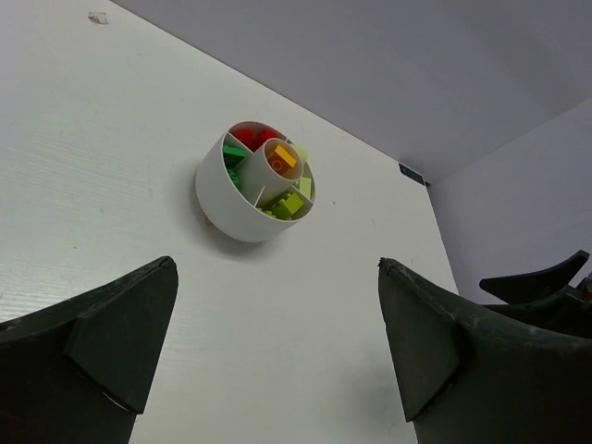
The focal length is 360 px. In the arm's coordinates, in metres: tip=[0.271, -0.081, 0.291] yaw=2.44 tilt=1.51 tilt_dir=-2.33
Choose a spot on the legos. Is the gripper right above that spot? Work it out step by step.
Legos: pixel (284, 158)
Going straight down, the gripper lands at: (89, 379)
Gap right in the picture ≈ 0.123 m
Gap up in the picture ≈ 0.261 m
Picture right, in the arm's axes = (cos(yaw), sin(yaw)) = (cos(2.44), sin(2.44)) = (-0.764, 0.645)
Picture up, in the arm's axes = (-sin(yaw), cos(yaw)) = (-0.645, -0.764)
Move = gap right · picture right + gap up · picture up = 0.123 · (-0.764, 0.645) + 0.261 · (-0.645, -0.764) = (-0.262, -0.120) m
Target = tip + move = (0.271, -0.081) + (-0.262, -0.120) = (0.009, -0.201) m
Length of the move = √((-0.262)² + (-0.120)²) = 0.288 m
Lined up (within 0.02 m)? 0.288 ≥ 0.02, so no
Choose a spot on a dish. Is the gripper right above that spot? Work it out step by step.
Dish: pixel (227, 203)
Going straight down, the gripper lands at: (89, 379)
Gap right in the picture ≈ 0.079 m
Gap up in the picture ≈ 0.199 m
Picture right, in the arm's axes = (cos(yaw), sin(yaw)) = (cos(2.44), sin(2.44)) = (-0.764, 0.645)
Picture up, in the arm's axes = (-sin(yaw), cos(yaw)) = (-0.645, -0.764)
Move = gap right · picture right + gap up · picture up = 0.079 · (-0.764, 0.645) + 0.199 · (-0.645, -0.764) = (-0.189, -0.101) m
Target = tip + move = (0.271, -0.081) + (-0.189, -0.101) = (0.082, -0.182) m
Length of the move = √((-0.189)² + (-0.101)²) = 0.214 m
Lined up (within 0.02 m)? 0.214 ≥ 0.02, so no
